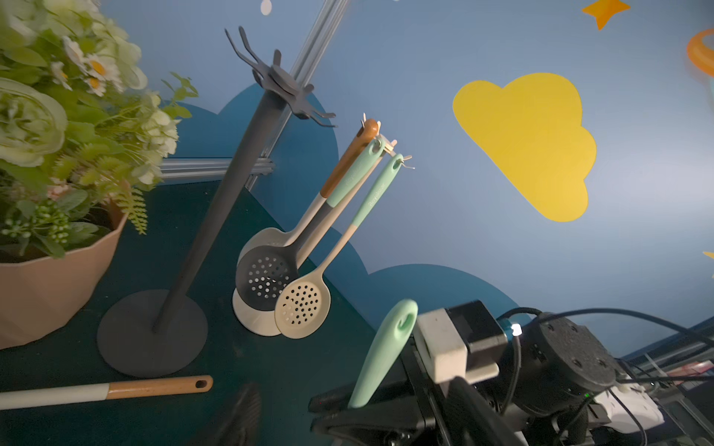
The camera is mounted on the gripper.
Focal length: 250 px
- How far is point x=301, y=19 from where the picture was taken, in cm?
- It's 53 centimeters away.
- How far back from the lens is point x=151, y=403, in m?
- 0.33 meters, roughly.
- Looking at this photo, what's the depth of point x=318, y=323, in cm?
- Close to 43 centimeters.
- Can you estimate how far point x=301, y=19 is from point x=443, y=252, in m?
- Straight line: 0.59 meters.
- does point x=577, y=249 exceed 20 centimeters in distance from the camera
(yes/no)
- Yes.
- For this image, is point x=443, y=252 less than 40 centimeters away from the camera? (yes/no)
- No.
